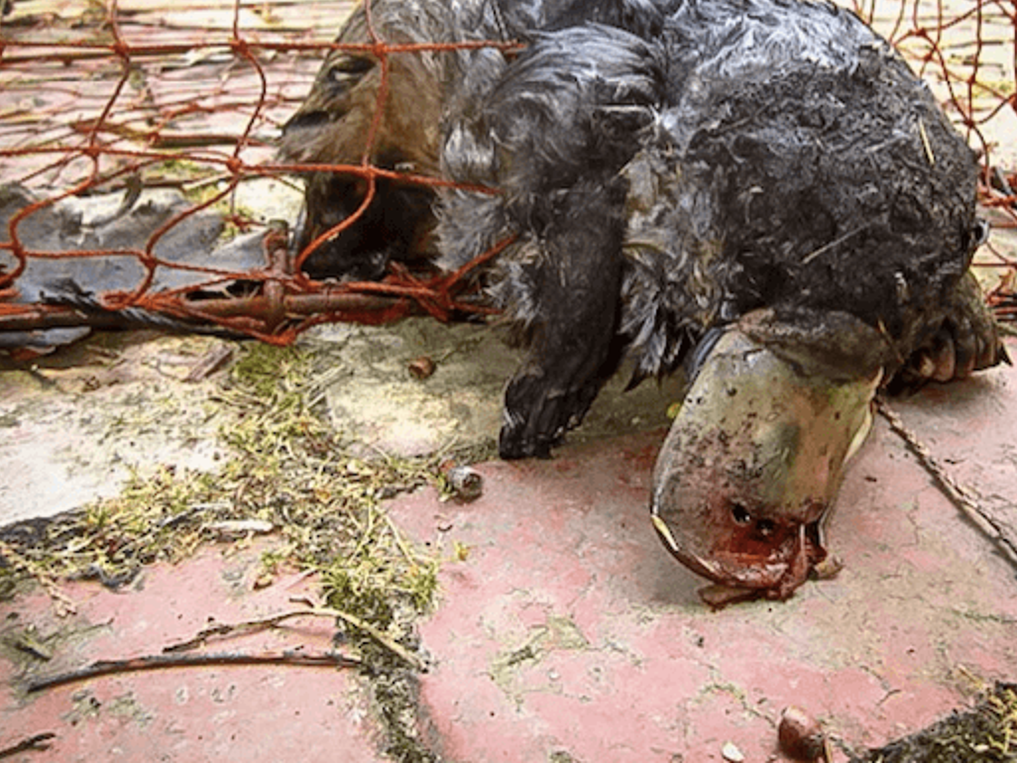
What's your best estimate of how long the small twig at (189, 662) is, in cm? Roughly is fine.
About 6 centimeters.

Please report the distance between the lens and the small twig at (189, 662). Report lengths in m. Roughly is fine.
About 0.28 meters.

